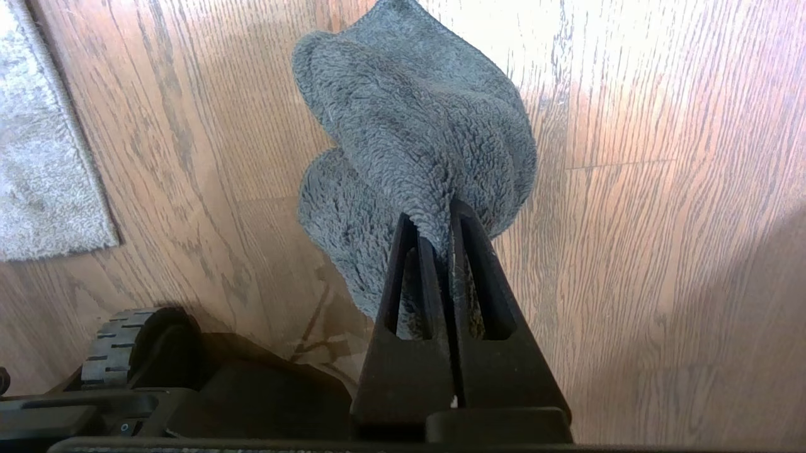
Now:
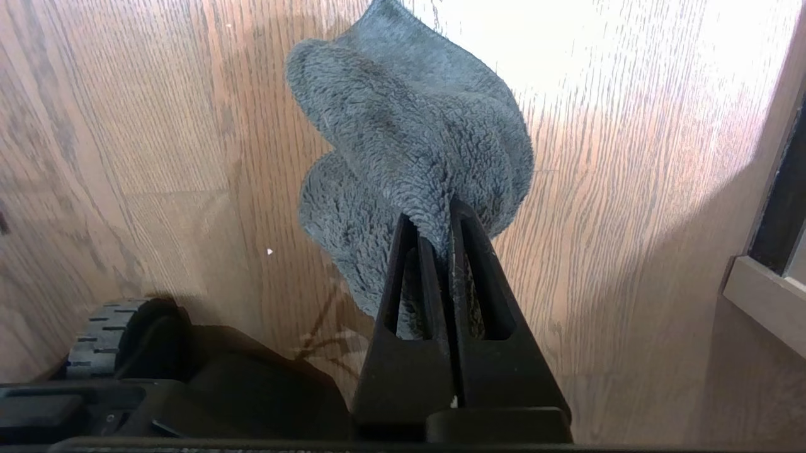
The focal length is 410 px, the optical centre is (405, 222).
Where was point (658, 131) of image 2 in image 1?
[783, 115]
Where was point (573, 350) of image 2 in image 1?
[677, 341]
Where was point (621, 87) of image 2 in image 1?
[748, 71]
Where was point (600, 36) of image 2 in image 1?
[729, 20]
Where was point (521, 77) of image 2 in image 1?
[645, 66]
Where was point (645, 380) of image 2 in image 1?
[749, 370]
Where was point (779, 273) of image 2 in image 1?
out of view
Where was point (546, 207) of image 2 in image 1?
[660, 198]
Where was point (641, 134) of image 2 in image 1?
[765, 119]
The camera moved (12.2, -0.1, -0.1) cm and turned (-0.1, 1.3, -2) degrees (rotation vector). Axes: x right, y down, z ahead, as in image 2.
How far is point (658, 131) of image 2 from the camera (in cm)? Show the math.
Same point in image 1: (783, 115)
Lens distortion: small
With the camera's turn undone = (783, 115) rotated by (0.1, -1.3, 2) degrees = (770, 129)
Parallax in x = 770 − 658 = 112 px
Pixels from centre = 770 − 405 = 365 px
Depth = (focal length × move right − pixels from centre × move ahead) ÷ parallax = (410 × 12.2 − 365 × (-0.1)) ÷ 112 = (5002 − (-36.5)) ÷ 112 = 5038.5 ÷ 112 = 45.0 cm
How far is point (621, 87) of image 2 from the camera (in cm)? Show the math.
Same point in image 1: (748, 71)
Lens distortion: small
With the camera's turn undone = (748, 71) rotated by (0.1, -1.3, 2) degrees = (738, 85)
Parallax in x = 738 − 621 = 117 px
Pixels from centre = 738 − 405 = 333 px
Depth = (focal length × move right − pixels from centre × move ahead) ÷ parallax = (410 × 12.2 − 333 × (-0.1)) ÷ 117 = (5002 − (-33.3)) ÷ 117 = 5035.3 ÷ 117 = 43.0 cm
